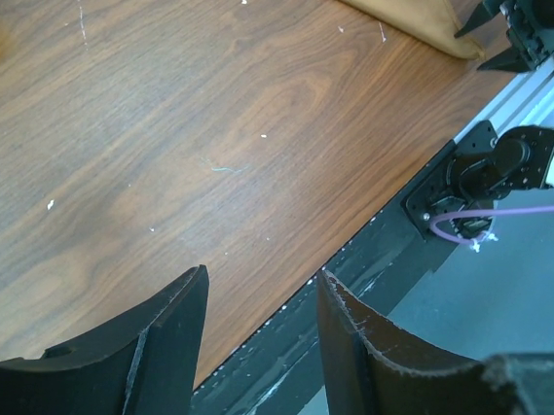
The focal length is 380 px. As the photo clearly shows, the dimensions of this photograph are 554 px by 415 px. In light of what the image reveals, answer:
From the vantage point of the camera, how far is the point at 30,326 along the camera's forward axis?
327 millimetres

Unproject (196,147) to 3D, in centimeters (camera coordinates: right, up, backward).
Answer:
(-8.1, 6.0, -38.3)

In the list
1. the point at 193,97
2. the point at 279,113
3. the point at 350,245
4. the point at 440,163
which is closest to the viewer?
the point at 193,97

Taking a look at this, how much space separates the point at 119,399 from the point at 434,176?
19.90 inches

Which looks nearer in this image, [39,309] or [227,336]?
[39,309]

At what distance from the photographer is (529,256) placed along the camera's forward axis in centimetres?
59.7

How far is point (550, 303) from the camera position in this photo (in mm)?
622

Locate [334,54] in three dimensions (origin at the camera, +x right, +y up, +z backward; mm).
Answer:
(68, 180, -446)

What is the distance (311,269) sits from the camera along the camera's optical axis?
0.44 metres

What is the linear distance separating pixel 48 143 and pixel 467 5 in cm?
56.4

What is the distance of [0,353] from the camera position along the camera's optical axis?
0.32 meters

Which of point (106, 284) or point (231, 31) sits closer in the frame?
point (106, 284)

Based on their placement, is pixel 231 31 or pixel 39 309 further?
pixel 231 31

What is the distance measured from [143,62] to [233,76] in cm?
8.8

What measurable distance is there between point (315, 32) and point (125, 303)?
0.36 metres

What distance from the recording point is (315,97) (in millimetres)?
438

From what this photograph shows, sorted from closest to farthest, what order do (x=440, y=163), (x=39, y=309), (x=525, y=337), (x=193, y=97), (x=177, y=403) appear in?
(x=177, y=403) < (x=39, y=309) < (x=193, y=97) < (x=440, y=163) < (x=525, y=337)

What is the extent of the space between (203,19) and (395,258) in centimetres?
35.6

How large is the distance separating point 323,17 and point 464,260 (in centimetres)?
38.0

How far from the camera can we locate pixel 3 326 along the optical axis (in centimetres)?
31.9

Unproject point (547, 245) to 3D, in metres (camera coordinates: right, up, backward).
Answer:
(0.450, -0.063, -0.617)

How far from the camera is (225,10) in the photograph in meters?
0.39

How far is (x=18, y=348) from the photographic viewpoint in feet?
1.06
